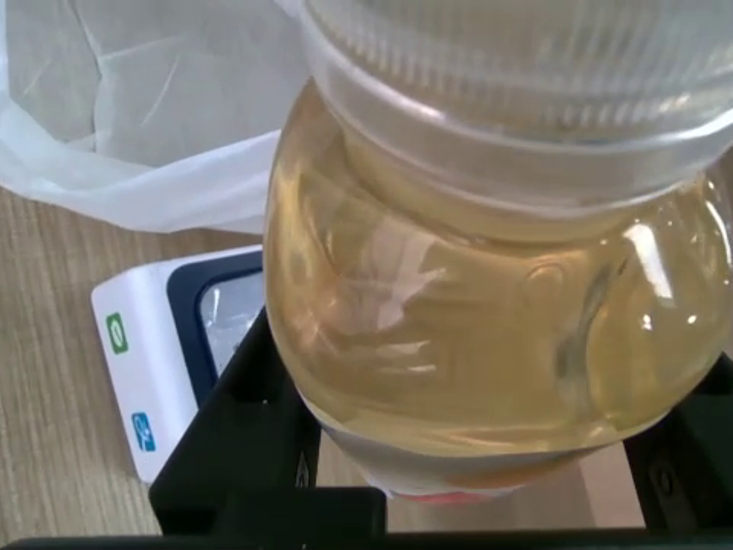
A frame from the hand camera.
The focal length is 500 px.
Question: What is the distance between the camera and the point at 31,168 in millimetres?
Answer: 179 millimetres from the camera.

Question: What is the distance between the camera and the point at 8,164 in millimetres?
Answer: 177 millimetres from the camera.

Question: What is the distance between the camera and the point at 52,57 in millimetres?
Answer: 270 millimetres from the camera.

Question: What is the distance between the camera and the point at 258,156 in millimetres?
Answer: 225 millimetres from the camera.

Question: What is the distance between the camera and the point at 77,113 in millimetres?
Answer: 270 millimetres from the camera.

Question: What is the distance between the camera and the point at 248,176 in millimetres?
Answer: 222 millimetres from the camera.

